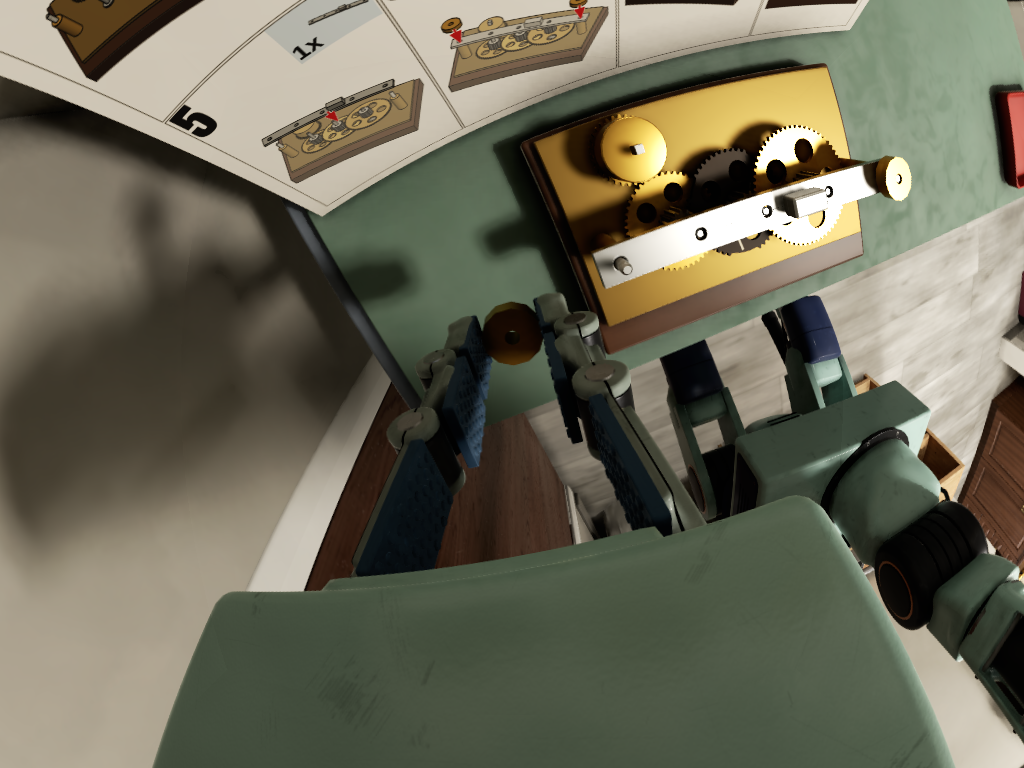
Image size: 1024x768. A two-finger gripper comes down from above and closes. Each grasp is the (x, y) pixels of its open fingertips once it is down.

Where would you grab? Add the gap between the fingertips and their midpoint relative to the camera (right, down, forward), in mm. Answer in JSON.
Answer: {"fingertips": [[864, 207], [865, 137]], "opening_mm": 48, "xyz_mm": [225, -134, 177]}

